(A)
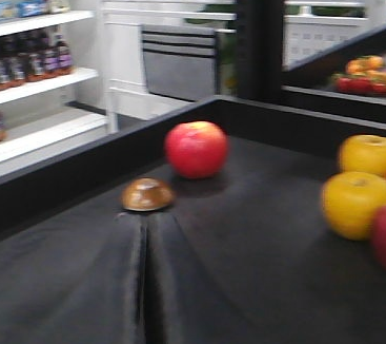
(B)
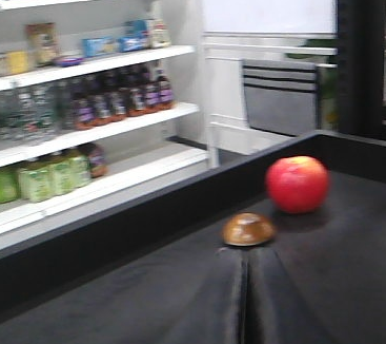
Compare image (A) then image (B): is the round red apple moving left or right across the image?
Right
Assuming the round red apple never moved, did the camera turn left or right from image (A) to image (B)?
Left
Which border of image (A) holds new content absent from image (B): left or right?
Right
